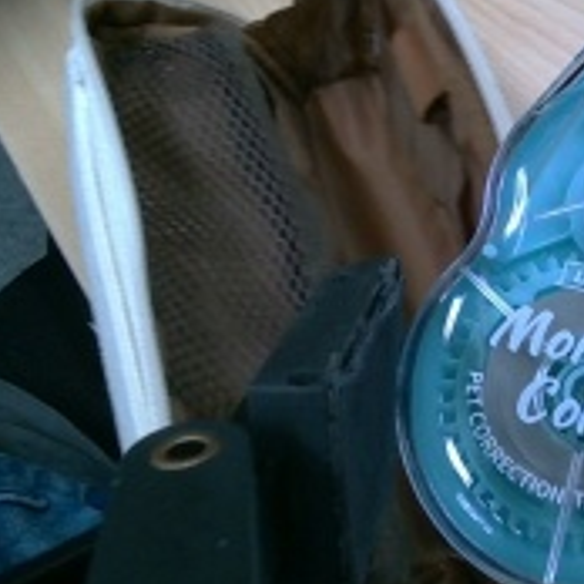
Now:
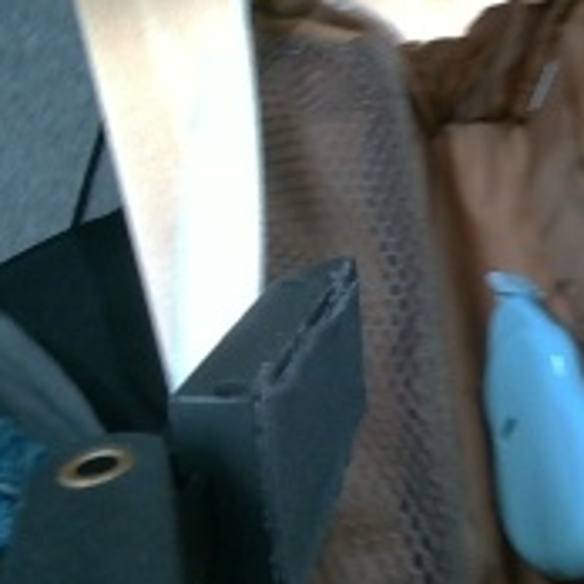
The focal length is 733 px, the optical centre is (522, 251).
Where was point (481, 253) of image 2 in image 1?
[368, 193]
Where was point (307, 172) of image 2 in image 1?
[176, 148]
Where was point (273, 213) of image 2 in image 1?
[155, 188]
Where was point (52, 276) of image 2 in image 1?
[13, 322]
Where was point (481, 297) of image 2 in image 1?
[380, 236]
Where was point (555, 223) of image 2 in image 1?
[418, 145]
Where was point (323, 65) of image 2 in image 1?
[175, 57]
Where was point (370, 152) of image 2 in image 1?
[228, 119]
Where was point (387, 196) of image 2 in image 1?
[252, 152]
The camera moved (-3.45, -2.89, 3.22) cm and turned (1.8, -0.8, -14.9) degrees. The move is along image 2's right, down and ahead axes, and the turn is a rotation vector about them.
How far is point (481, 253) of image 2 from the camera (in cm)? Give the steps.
Match in image 1: (368, 193)
Lens distortion: small
Without the rotation = (368, 193) rotated by (-1.8, 0.8, 14.9) degrees = (396, 180)
Parallax in x = 396 - 481 = -85 px
Pixels from centre = 396 - 522 = -126 px
Depth = (focal length * move right - pixels from centre * move ahead) / parallax = (733 * (-3.45) - (-126) * 3.22) / (-85) = (-2528.85 - (-405.72)) / (-85) = -2123.13 / (-85) = 25.0 cm
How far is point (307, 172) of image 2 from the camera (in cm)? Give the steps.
Match in image 1: (176, 148)
Lens distortion: small
Without the rotation = (176, 148) rotated by (-1.8, 0.8, 14.9) degrees = (225, 89)
Parallax in y = 89 - 172 = -83 px
Pixels from centre = 89 - 251 = -162 px
Depth = (focal length * move down - pixels from centre * move ahead) / parallax = (733 * (-2.89) - (-162) * 3.22) / (-83) = (-2118.37 - (-521.64)) / (-83) = -1596.73 / (-83) = 19.2 cm
